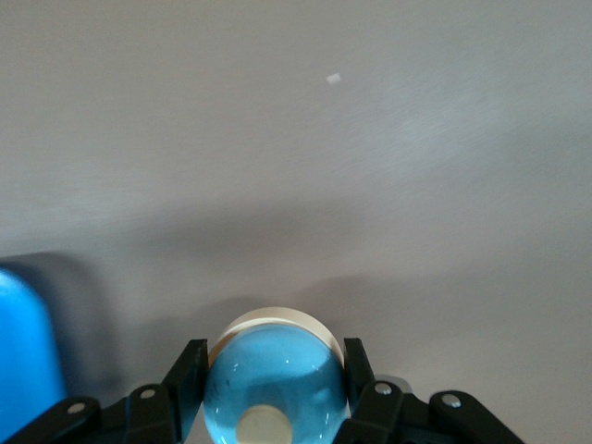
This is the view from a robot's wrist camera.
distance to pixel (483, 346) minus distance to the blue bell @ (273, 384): 9 cm
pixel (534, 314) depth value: 20 cm
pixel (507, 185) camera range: 20 cm
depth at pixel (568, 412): 21 cm
